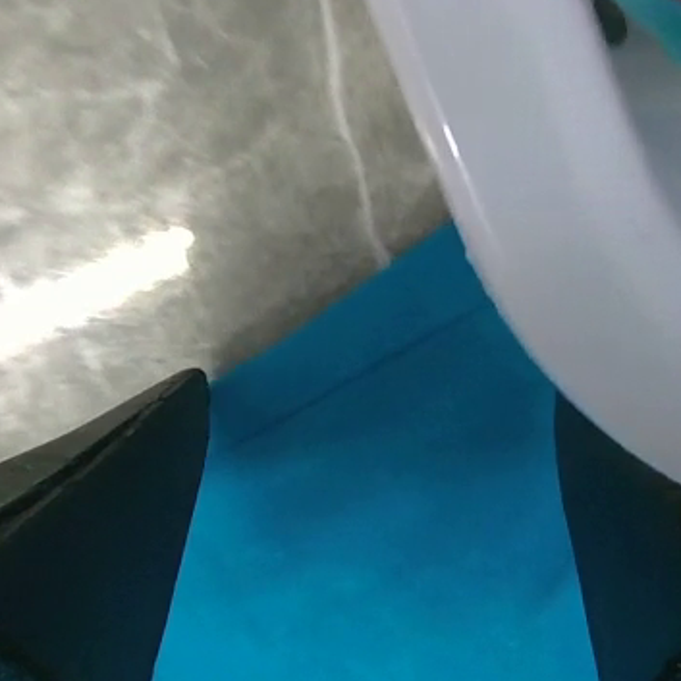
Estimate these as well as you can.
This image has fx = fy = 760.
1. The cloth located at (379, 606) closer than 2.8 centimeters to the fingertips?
no
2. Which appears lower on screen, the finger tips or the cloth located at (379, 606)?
the cloth located at (379, 606)
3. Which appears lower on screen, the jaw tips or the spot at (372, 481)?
the spot at (372, 481)
